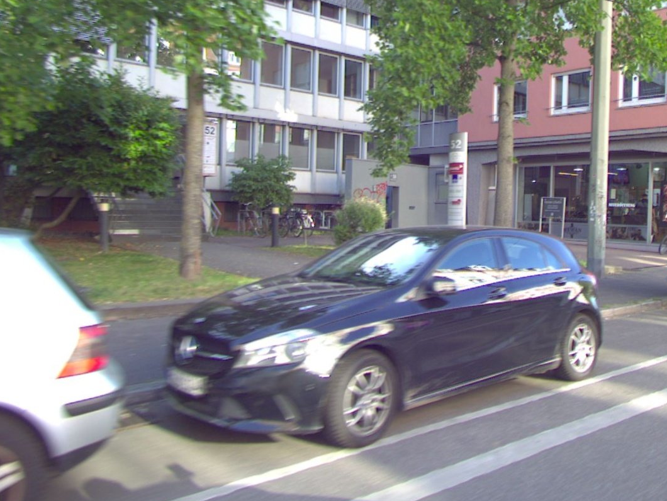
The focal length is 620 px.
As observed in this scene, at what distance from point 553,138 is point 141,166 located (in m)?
15.1

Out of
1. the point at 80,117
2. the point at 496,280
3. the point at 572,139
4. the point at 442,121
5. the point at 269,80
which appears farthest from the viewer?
the point at 442,121

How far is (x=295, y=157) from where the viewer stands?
27179 millimetres

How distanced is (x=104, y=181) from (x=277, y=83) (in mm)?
13237

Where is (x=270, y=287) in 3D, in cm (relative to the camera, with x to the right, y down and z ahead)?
(-49, 28, 497)

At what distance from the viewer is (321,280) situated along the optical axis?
5.11 meters

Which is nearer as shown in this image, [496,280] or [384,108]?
[496,280]

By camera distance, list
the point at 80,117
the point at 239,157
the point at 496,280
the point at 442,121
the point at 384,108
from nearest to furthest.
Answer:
the point at 496,280, the point at 384,108, the point at 80,117, the point at 239,157, the point at 442,121

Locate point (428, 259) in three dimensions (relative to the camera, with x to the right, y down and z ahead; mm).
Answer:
(747, 64, 4829)

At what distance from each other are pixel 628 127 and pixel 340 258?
17846 millimetres

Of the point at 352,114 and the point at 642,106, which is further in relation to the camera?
the point at 352,114

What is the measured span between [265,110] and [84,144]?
11717 millimetres

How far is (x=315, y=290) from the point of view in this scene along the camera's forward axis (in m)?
4.69

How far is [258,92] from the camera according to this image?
84.2ft

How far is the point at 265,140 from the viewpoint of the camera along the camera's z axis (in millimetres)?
26287

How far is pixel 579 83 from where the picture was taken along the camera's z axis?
24.9 m

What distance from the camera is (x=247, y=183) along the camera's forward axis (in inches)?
907

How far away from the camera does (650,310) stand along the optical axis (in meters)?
9.89

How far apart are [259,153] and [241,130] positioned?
22.4 feet

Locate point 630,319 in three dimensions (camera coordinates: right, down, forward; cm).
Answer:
(445, 100, 911)

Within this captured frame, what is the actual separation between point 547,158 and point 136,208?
50.7ft

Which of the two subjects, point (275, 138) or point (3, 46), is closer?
point (3, 46)

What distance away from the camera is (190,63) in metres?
7.62
